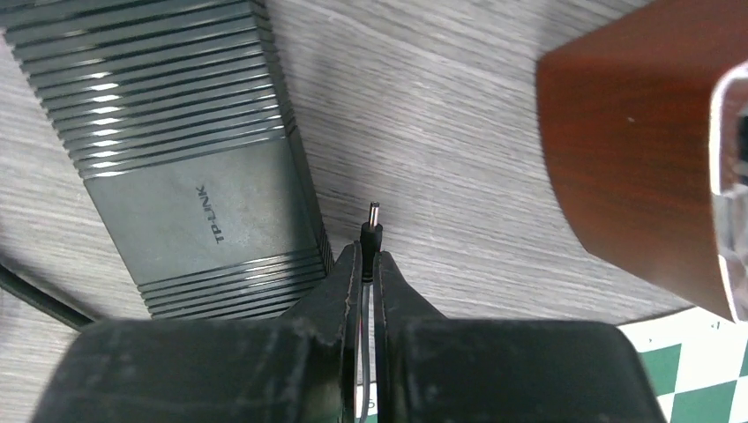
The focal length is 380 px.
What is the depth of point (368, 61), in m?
0.136
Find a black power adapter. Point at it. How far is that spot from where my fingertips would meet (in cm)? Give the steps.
Where the fingertips would meet: pixel (368, 256), depth: about 14.9 cm
Black power adapter: pixel (154, 74), depth: about 10.7 cm
Ahead = object depth - fingertip depth = 10.7 - 14.9 = -4.2 cm
Right of the fingertips: about -6.0 cm
Down from the fingertips: about -5.6 cm
Distance = sqrt(ahead^2 + right^2 + down^2) = sqrt((-4.2)^2 + (-6.0)^2 + (-5.6)^2) = 9.2 cm
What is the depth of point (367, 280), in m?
0.107
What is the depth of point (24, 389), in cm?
17.2
